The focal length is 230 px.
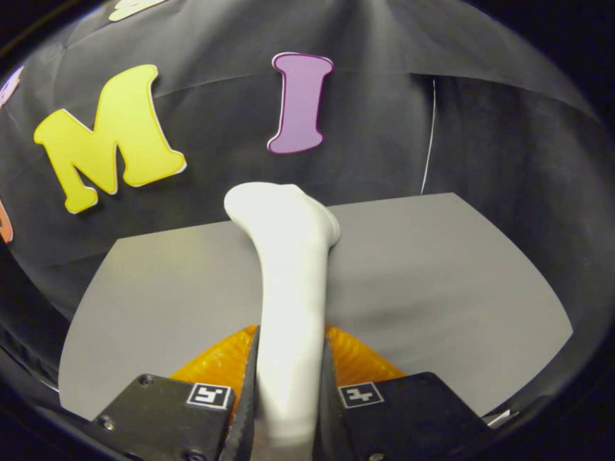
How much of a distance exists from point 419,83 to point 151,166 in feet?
2.199

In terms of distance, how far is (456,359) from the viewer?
0.108m

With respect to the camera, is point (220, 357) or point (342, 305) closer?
point (220, 357)

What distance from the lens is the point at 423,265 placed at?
19.0 cm

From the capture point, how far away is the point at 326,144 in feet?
1.727

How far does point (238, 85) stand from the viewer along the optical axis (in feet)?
1.219

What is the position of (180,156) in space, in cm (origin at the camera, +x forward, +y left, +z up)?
(41.9, 27.0, 18.6)

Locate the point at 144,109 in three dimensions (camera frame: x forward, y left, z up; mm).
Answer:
(311, 324, 288)

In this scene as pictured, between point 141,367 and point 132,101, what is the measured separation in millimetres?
514

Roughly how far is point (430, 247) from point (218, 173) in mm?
459

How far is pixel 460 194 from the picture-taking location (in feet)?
1.559

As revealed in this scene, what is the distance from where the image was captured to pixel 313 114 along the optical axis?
18.45 inches

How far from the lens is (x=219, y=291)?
177mm

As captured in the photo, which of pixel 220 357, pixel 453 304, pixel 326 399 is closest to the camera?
pixel 326 399

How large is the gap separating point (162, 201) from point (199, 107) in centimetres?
26.2

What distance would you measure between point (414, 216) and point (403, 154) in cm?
37.9

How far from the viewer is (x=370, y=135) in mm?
514

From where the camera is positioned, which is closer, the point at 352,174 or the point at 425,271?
the point at 425,271

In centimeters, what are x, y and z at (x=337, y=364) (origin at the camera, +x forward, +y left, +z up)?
(9.2, -1.6, -7.3)

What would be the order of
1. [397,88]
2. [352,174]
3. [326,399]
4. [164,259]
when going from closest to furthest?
1. [326,399]
2. [164,259]
3. [397,88]
4. [352,174]

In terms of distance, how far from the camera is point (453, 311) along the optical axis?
144 millimetres

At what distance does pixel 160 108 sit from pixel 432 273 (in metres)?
0.546

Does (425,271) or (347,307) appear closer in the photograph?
(347,307)
